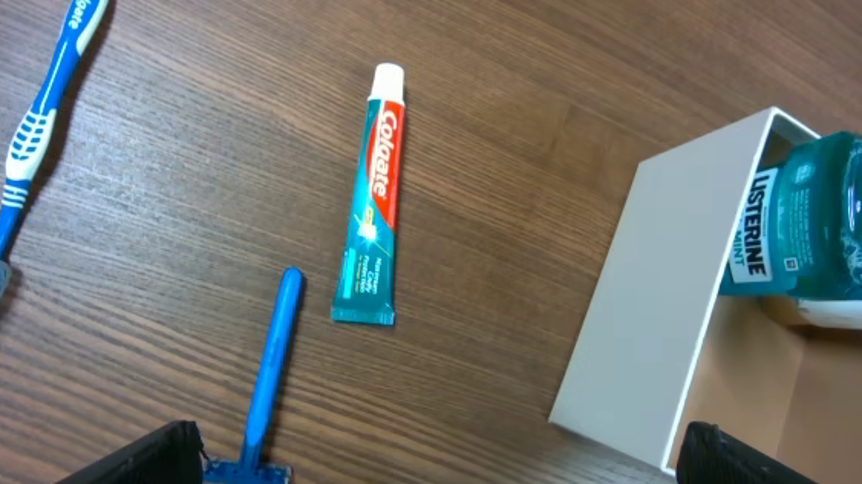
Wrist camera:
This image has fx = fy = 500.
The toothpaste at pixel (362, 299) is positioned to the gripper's left.
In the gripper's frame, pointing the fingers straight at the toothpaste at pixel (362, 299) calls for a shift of 43 millimeters to the left and 60 millimeters down.
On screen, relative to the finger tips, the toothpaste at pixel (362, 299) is higher.
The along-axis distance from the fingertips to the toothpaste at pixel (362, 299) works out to 165 millimeters.
